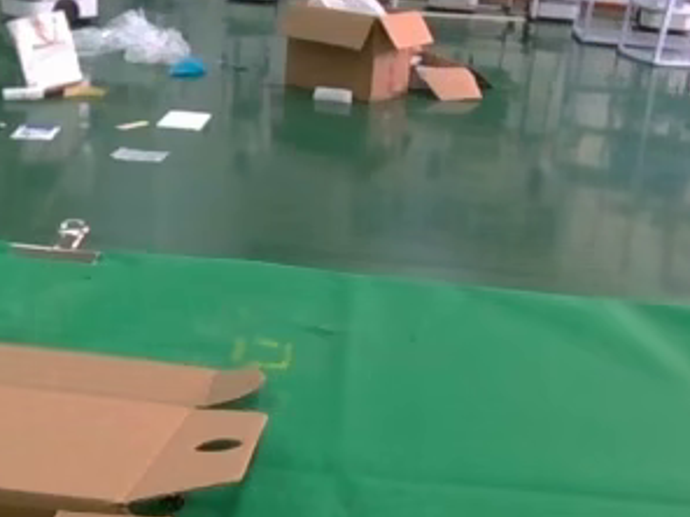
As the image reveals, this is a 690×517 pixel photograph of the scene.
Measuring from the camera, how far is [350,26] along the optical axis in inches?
153.62

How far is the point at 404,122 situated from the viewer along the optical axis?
3902 millimetres

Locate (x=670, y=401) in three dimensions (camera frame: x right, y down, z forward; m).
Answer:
(0.215, 0.095, 0.612)

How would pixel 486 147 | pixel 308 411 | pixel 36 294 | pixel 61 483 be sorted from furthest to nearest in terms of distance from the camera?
pixel 486 147 → pixel 36 294 → pixel 308 411 → pixel 61 483

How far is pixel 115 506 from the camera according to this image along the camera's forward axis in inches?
15.14

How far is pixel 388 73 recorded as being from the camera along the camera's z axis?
4.094 metres

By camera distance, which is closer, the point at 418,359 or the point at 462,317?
the point at 418,359

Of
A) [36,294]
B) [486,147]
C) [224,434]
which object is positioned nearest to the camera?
[224,434]

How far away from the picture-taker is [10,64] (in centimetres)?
416.5

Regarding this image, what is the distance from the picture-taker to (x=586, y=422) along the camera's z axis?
0.582 m

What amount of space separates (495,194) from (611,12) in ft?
9.610

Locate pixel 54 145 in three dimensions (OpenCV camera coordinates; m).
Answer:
(-1.056, -0.410, 3.282)

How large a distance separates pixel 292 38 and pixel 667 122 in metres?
1.757

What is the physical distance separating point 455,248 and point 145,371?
2318mm

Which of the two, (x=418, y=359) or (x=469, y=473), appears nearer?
(x=469, y=473)

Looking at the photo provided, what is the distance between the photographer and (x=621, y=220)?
322.7 centimetres

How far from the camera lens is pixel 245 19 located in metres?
5.373

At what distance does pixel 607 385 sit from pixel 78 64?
12.076ft

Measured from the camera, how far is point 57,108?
367.0 cm

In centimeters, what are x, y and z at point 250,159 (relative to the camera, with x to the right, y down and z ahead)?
(-34.9, -36.2, 335.7)

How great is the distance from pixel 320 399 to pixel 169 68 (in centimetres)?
392.9

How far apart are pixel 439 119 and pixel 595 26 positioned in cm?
216.7

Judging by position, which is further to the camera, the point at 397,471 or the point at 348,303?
the point at 348,303
